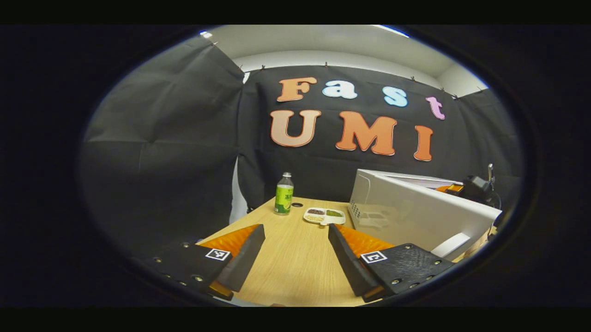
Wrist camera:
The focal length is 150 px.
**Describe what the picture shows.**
A fisheye view past two gripper fingers shows a table with a green-labelled bottle, a small divided tray and a large white boxy object, in front of a dark backdrop with letters reading "Fast UMI".

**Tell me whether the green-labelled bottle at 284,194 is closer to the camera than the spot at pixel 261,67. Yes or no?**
Yes

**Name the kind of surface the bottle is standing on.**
A light wooden tabletop

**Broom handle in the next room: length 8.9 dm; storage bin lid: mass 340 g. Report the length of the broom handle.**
8.9 dm

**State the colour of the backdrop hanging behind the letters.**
Black

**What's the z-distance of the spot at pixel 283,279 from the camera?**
The spot at pixel 283,279 sits 0.21 metres from the camera.

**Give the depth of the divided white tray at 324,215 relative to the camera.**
In this image, the depth of the divided white tray at 324,215 is roughly 0.58 metres.

